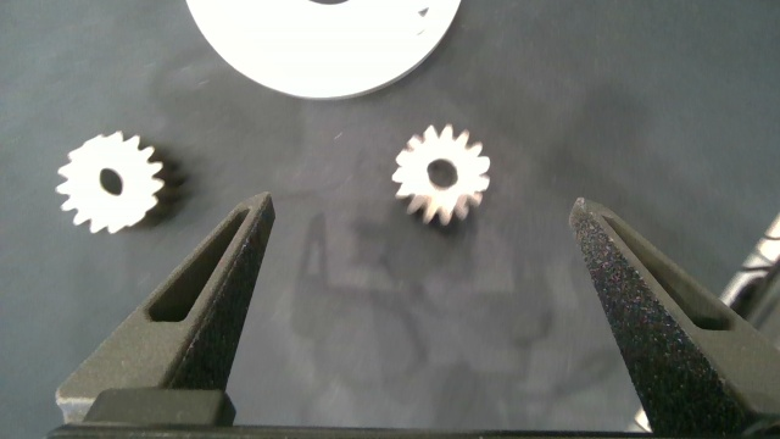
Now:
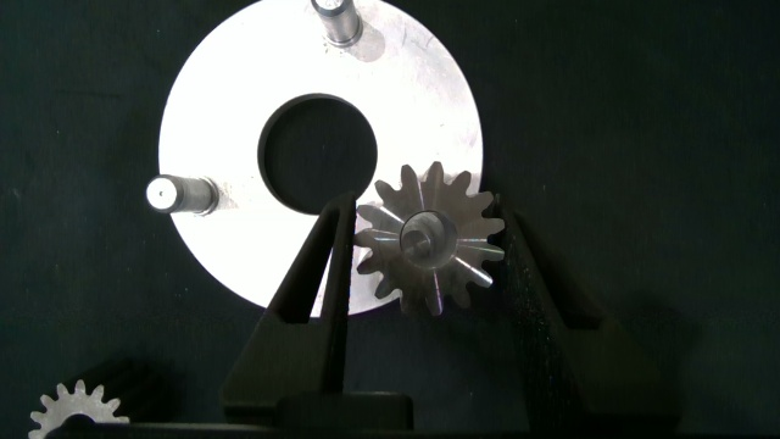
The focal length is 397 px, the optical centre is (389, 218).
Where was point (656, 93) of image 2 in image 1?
out of view
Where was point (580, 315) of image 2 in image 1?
on the gripper
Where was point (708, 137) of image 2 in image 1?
out of view
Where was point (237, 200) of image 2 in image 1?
out of view
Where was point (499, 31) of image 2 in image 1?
out of view
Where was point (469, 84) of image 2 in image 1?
out of view
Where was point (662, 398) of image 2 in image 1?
on the gripper
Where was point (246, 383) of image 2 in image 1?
on the gripper
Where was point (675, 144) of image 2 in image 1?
out of view
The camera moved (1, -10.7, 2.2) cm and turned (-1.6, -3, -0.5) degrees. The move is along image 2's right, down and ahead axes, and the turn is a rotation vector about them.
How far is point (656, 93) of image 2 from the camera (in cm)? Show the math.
In image 1: out of view, so can't triangulate
Estimated depth ~ 16.7 cm
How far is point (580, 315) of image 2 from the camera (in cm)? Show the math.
In image 1: it moves with the camera, so can't triangulate
Estimated depth ~ 8.3 cm
